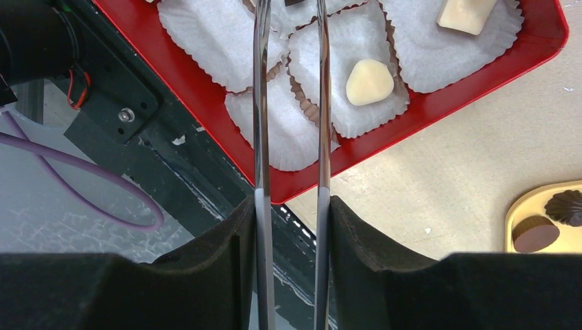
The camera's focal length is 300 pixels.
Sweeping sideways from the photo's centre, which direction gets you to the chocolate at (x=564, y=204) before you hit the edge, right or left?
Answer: Right
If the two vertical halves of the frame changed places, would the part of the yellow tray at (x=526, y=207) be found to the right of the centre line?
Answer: No
